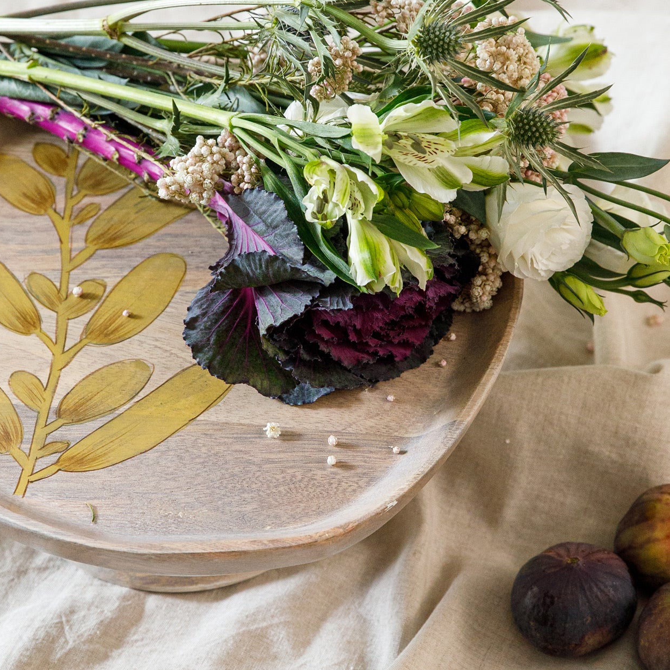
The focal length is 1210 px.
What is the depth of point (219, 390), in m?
0.484
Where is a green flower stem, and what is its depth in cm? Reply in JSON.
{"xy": [89, 86], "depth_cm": 53.1}
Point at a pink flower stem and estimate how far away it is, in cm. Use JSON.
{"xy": [72, 130], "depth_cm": 56.7}
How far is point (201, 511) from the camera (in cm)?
44.9
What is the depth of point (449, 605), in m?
0.512
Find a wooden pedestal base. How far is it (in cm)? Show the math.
Position in the image: (167, 580)
Opposite edges: (80, 566), (259, 574)
Span in the image = √((259 − 80)² + (574 − 566)²) = 179 px
True span ≈ 7.7 cm
Depth = focal length × true span ÷ span in the image = 1210 × 7.7 ÷ 179 = 52.1 cm
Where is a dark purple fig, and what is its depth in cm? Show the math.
Position in the image: (573, 599)
Opposite edges: (514, 612), (633, 585)
Span in the image = √((633 − 514)² + (612 − 585)²) = 122 px
True span ≈ 4.9 cm
Depth = focal length × true span ÷ span in the image = 1210 × 4.9 ÷ 122 = 48.6 cm
